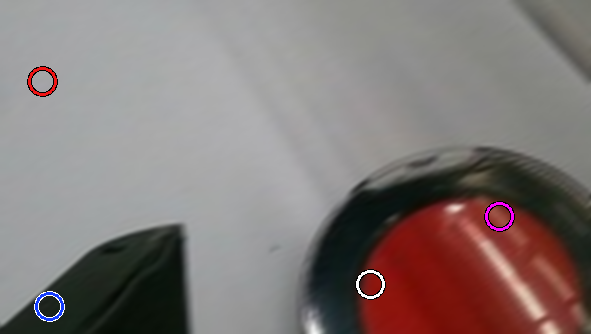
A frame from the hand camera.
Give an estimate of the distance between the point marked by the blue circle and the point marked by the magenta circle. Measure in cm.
Roughly 8.5 centimeters in a straight line.
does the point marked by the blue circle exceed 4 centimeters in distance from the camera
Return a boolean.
true
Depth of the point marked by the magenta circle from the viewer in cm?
The camera is 13.1 centimeters from the point marked by the magenta circle.
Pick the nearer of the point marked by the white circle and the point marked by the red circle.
Should be the point marked by the white circle.
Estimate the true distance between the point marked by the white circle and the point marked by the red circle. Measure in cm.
Somewhere around 9.8 centimeters.
